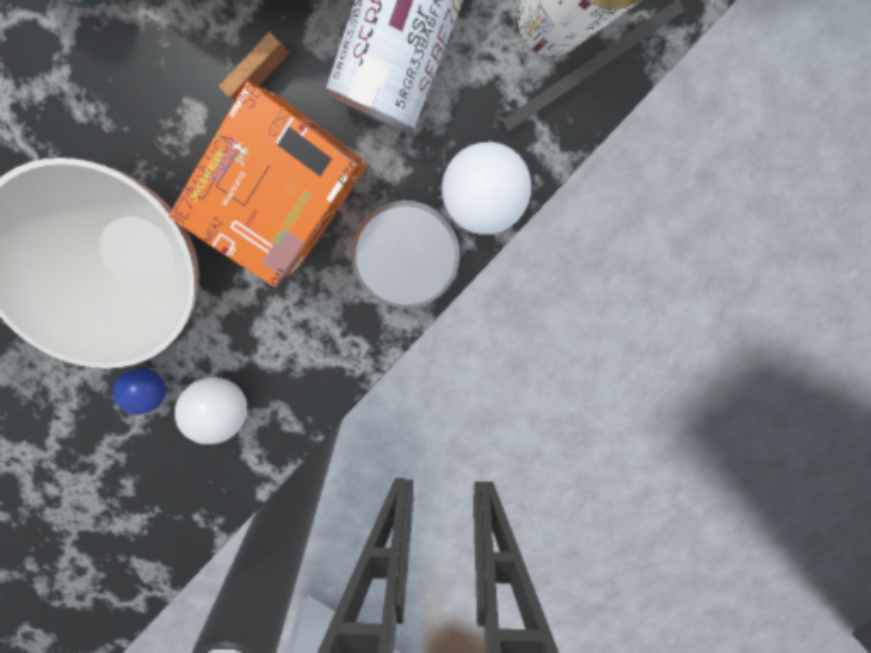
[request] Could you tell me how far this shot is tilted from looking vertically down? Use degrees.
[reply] 19
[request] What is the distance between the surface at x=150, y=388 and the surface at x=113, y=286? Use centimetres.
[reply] 9
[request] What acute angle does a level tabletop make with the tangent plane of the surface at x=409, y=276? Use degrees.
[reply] 0
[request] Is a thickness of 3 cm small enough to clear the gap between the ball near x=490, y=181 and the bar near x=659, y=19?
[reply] no
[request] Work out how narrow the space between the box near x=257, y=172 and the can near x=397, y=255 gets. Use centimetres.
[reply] 2
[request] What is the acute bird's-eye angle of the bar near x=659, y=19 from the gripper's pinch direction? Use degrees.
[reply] 34
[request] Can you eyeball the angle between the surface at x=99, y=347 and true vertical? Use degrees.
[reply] 21
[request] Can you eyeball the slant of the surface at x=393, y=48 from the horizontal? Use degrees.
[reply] 8
